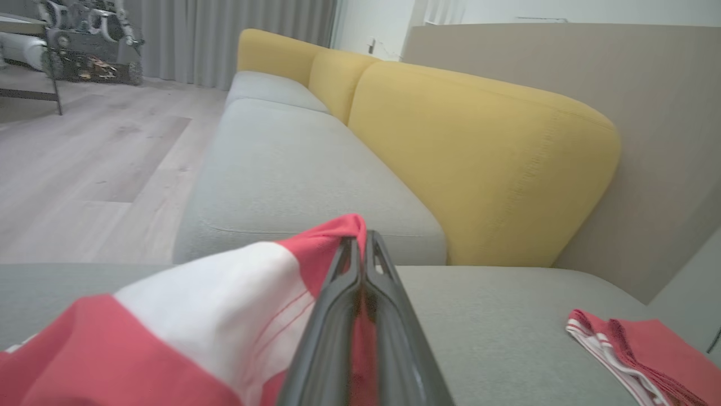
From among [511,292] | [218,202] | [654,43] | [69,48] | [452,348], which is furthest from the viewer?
[69,48]

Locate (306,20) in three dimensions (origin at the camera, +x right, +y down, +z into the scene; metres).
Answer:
(-0.609, -2.166, 3.003)

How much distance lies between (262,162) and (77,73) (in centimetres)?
267.6

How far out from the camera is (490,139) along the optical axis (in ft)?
2.016

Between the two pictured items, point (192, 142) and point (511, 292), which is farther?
point (192, 142)

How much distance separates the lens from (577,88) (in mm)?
739

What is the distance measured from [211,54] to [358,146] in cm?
286.6

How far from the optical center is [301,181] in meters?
0.609

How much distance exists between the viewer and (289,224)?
500mm

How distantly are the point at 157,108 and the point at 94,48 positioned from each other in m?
1.034

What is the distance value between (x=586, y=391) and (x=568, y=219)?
47.3 cm

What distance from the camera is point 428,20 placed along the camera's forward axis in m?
1.529

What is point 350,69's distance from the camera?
150.4 centimetres

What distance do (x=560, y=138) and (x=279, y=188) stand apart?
0.562 metres

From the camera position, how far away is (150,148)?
138.8 centimetres

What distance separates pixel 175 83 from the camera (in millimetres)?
2795

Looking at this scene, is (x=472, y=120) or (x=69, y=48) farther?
(x=69, y=48)

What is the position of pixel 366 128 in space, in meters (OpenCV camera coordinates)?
(0.027, -0.392, 1.238)

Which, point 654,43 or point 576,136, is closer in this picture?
point 576,136

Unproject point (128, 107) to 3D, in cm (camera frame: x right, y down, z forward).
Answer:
(-159.9, -74.0, 182.8)

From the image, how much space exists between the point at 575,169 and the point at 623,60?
1.173ft

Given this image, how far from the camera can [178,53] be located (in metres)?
2.776

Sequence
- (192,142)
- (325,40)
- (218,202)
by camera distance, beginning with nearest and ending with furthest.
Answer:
(218,202) → (192,142) → (325,40)
